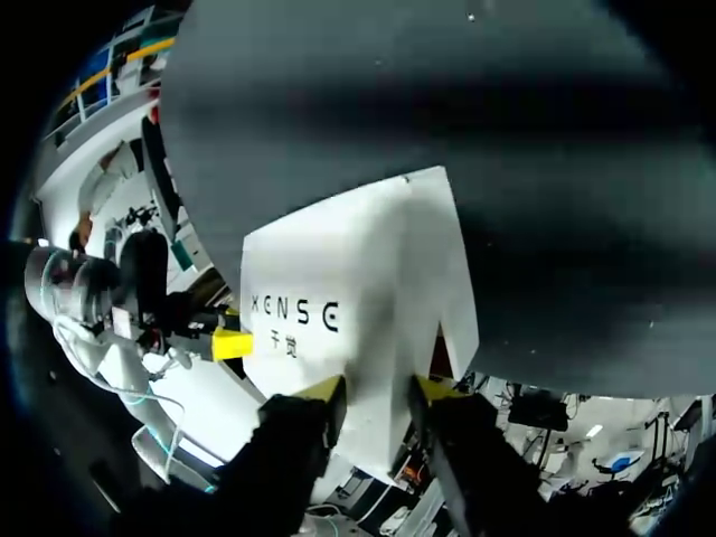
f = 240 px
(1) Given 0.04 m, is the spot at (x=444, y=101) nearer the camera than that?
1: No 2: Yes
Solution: 1
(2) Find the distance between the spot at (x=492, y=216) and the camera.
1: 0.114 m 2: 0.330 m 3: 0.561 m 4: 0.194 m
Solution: 1
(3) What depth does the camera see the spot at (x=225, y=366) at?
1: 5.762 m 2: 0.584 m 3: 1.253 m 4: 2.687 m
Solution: 4
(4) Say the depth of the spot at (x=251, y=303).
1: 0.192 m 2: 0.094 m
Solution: 1
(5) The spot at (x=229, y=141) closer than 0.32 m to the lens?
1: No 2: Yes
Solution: 2
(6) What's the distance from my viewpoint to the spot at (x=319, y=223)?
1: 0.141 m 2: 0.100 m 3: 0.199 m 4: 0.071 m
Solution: 1
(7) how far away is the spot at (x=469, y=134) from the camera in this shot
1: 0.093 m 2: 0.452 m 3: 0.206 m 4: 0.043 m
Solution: 1
